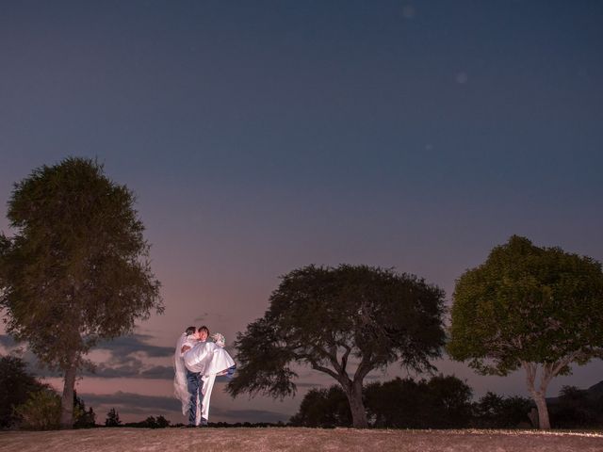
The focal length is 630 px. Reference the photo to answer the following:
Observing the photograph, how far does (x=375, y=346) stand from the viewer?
49.8 m

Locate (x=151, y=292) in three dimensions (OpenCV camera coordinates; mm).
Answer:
(-9006, 3981, 37562)

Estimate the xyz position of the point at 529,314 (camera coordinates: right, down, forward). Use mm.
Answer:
(13294, 5181, 36469)

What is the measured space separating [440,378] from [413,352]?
36.2ft

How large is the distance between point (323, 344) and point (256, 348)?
19.9 ft

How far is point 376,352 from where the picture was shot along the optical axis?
5000 centimetres

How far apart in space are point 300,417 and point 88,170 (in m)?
39.8

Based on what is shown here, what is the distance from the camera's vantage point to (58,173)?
37.2m

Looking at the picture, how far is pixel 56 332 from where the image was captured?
114ft

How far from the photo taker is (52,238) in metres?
35.8

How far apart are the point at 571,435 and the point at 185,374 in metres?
13.2

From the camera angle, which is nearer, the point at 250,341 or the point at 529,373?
the point at 529,373

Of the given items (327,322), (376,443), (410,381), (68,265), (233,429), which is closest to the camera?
(376,443)

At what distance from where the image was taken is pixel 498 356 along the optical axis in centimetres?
3906

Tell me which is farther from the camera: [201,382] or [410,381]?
[410,381]

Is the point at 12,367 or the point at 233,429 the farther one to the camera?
the point at 12,367

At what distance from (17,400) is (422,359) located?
1301 inches

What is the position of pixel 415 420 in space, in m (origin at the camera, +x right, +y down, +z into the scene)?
(9.84, 16.87, 54.34)

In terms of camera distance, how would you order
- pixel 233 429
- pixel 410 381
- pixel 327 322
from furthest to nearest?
pixel 410 381
pixel 327 322
pixel 233 429

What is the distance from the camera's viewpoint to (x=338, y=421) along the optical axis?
62281mm

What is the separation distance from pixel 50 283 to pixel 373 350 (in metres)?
25.7

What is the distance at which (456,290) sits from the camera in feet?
137

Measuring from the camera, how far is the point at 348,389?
172 ft
